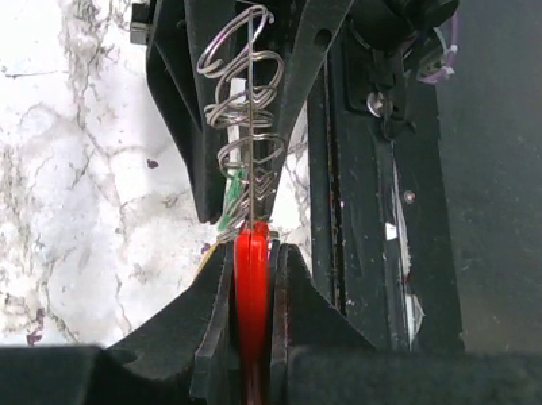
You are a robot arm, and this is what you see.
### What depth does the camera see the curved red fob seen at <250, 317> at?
Roughly 10.9 centimetres from the viewpoint.

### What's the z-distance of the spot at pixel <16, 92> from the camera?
Depth: 39.8 centimetres.

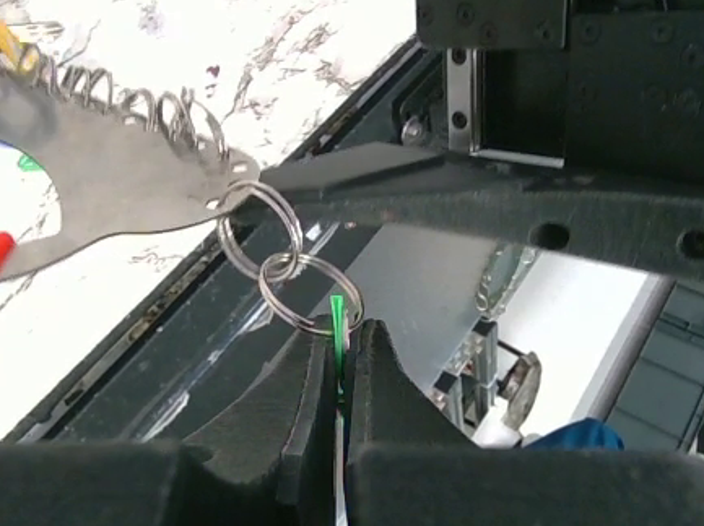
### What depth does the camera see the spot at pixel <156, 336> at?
Roughly 41.8 centimetres from the viewpoint.

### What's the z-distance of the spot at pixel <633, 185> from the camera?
Depth: 14.8 centimetres.

